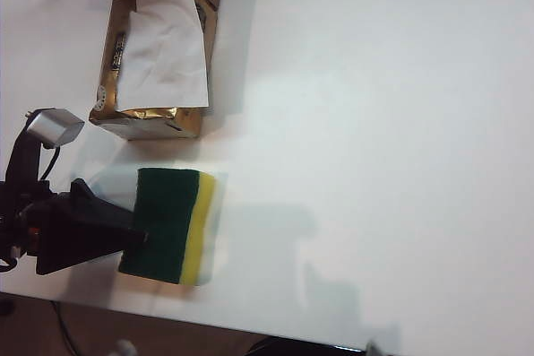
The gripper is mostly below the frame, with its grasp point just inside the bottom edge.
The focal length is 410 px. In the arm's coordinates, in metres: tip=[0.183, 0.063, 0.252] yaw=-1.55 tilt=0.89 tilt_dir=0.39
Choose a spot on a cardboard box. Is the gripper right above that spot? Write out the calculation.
Cardboard box: pixel (155, 122)
Going straight down, the gripper lands at: (411, 318)
Offset right in the picture ≈ -0.214 m
Offset up in the picture ≈ 0.168 m
Picture right, in the arm's axes = (cos(yaw), sin(yaw)) = (cos(-1.55), sin(-1.55)) = (0.021, -1.000)
Picture up, in the arm's axes = (-sin(yaw), cos(yaw)) = (1.000, 0.021)
Move = offset right · picture right + offset up · picture up = -0.214 · (0.021, -1.000) + 0.168 · (1.000, 0.021) = (0.164, 0.218) m
New position = tip + move = (0.183, 0.063) + (0.164, 0.218) = (0.347, 0.281) m
Length of the move = √(0.164² + 0.218²) = 0.273 m
Lined up (within 0.02 m)? 0.273 ≥ 0.02, so no
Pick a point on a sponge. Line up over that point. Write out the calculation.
Sponge: pixel (173, 196)
Going straight down, the gripper lands at: (411, 318)
Offset right in the picture ≈ -0.203 m
Offset up in the picture ≈ 0.101 m
Picture right, in the arm's axes = (cos(yaw), sin(yaw)) = (cos(-1.55), sin(-1.55)) = (0.021, -1.000)
Picture up, in the arm's axes = (-sin(yaw), cos(yaw)) = (1.000, 0.021)
Move = offset right · picture right + offset up · picture up = -0.203 · (0.021, -1.000) + 0.101 · (1.000, 0.021) = (0.097, 0.205) m
New position = tip + move = (0.183, 0.063) + (0.097, 0.205) = (0.280, 0.268) m
Length of the move = √(0.097² + 0.205²) = 0.227 m
Lined up to begin with (within 0.02 m)? 0.227 ≥ 0.02, so no
